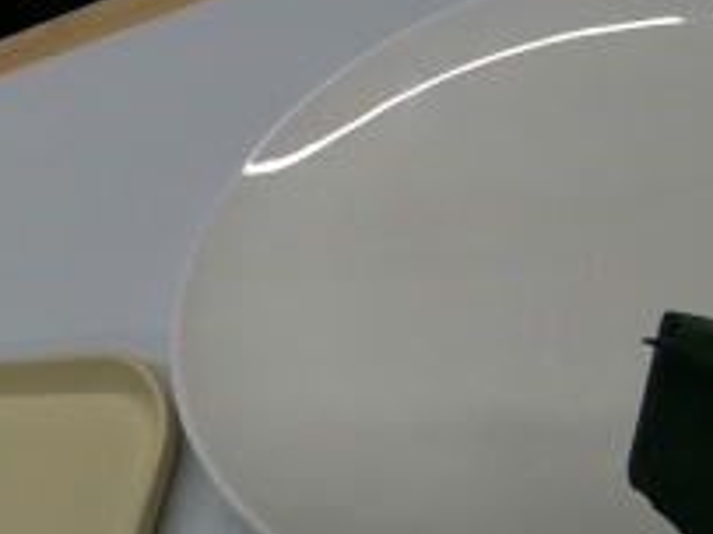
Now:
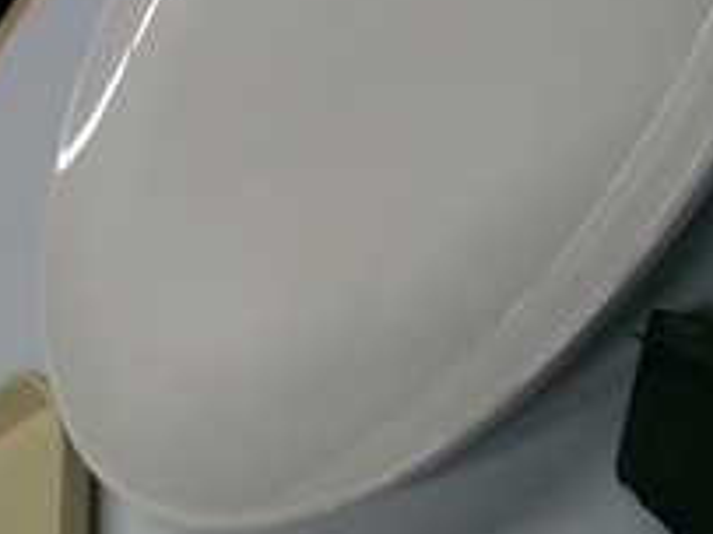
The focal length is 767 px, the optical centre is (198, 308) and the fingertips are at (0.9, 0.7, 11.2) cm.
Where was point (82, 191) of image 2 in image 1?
[262, 208]
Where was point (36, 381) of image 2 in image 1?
[135, 364]
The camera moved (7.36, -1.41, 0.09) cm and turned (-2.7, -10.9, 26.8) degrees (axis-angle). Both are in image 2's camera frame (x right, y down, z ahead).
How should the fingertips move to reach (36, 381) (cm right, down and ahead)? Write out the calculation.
Same point in image 1: (135, 364)
Lens distortion: small
With the camera's turn undone = (135, 364) rotated by (2.7, 10.9, -26.8) degrees = (300, 318)
Disparity in x = 300 - 36 = 264 px
Pixels from centre = 300 - 198 = 102 px
Depth = (focal length × move right - pixels from centre × move ahead) / disparity = (767 × 7.36 - 102 × 0.09) / 264 = (5645.12 - 9.18) / 264 = 5635.94 / 264 = 21.3 cm
Right of the camera = (x - centre x) × depth / focal length = (36 - 198) × 21.3 / 767 = -4.5 cm
Down from the camera = (y - centre y) × depth / focal length = (381 - 308) × 21.3 / 767 = 2.0 cm
From the fingertips = (right, down, depth) - fingertips = (-4.5, 2.0, 21.3) - (0.9, 0.7, 11.2) = (-5.4, 1.3, 10.1) cm
If I closed now, would that point be between the fingertips? no
